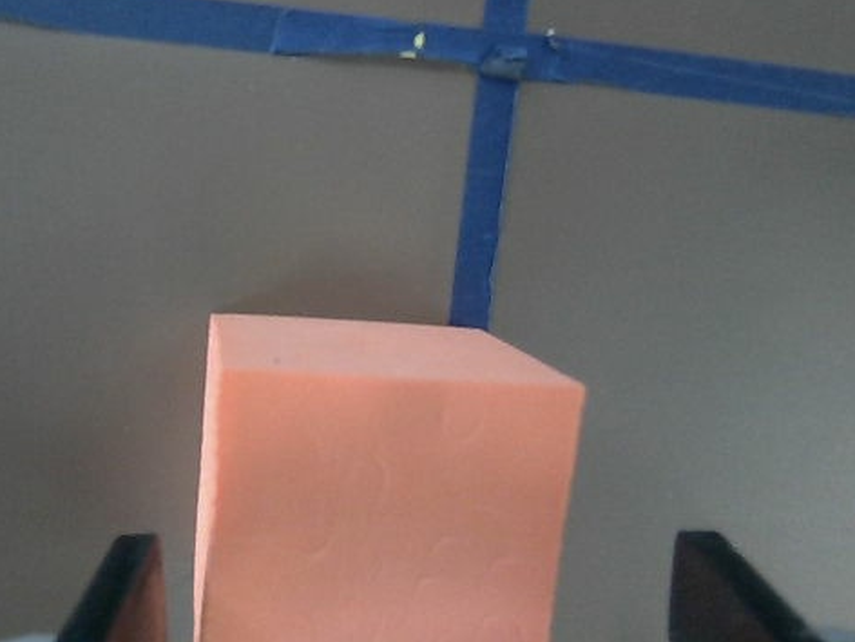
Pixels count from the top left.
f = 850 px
Input: Straight-line distance, gripper fingertips to the orange block (millimeters)? Just the number.
Output: 30
